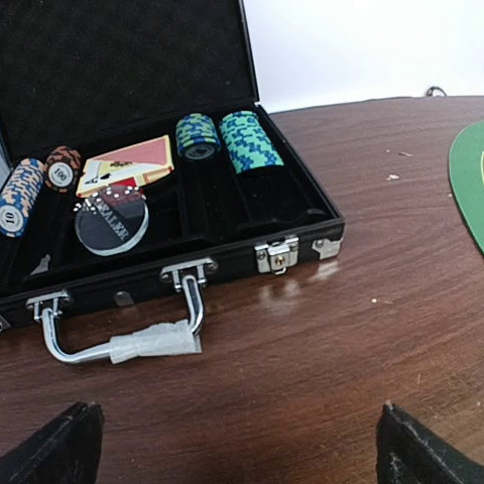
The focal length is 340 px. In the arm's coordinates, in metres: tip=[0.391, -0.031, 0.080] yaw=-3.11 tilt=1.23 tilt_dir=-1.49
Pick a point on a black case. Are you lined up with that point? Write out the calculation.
Black case: pixel (95, 76)
Spot straight below the gripper: (253, 465)
Offset right in the picture ≈ -0.144 m
Offset up in the picture ≈ 0.317 m
Picture right, in the arm's axes = (cos(yaw), sin(yaw)) = (cos(-3.11), sin(-3.11)) = (-1.000, -0.032)
Picture up, in the arm's axes = (-sin(yaw), cos(yaw)) = (0.032, -1.000)
Move = offset right × picture right + offset up × picture up = -0.144 × (-1.000, -0.032) + 0.317 × (0.032, -1.000) = (0.154, -0.312) m
New position = tip + move = (0.391, -0.031) + (0.154, -0.312) = (0.545, -0.343) m
Length of the move = √(0.154² + (-0.312)²) = 0.348 m
Lined up (within 0.02 m)? 0.348 ≥ 0.02, so no
